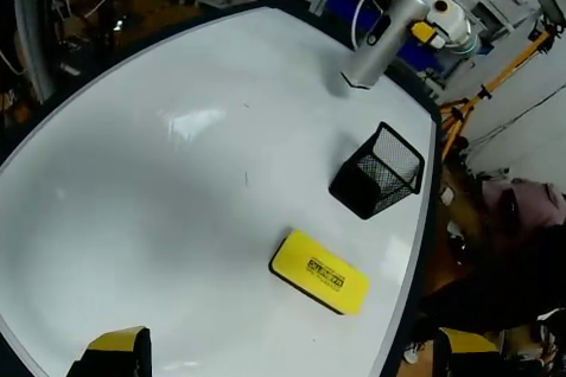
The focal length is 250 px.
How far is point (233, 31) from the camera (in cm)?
40.2
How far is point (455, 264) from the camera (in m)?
1.59
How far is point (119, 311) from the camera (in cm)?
19.0
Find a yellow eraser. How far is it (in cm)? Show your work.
Pixel: (300, 261)
Opposite edges: (308, 295), (334, 256)
Apparent size = sqrt((334 - 308)^2 + (295 - 256)^2) = 47 px
Physical size: about 5.1 cm
Depth = focal length * physical size / apparent size = 250 * 5.1 / 47 = 27.1 cm
